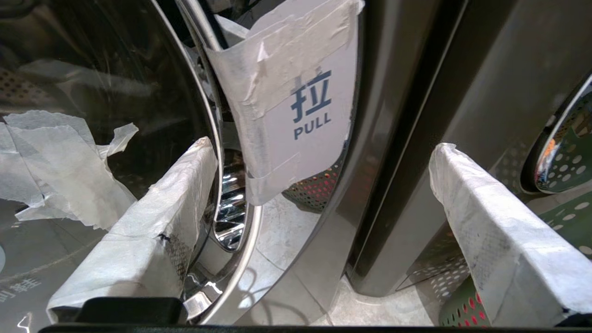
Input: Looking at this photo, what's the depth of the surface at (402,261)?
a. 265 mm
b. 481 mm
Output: b.
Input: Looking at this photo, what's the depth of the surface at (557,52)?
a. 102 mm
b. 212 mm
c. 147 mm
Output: b.
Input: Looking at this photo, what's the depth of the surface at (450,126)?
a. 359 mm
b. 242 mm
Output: b.
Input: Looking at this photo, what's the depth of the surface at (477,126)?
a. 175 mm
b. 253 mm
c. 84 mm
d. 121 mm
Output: b.
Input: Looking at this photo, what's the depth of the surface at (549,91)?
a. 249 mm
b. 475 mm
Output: a.
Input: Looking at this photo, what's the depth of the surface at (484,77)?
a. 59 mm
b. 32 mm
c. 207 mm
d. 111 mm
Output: c.
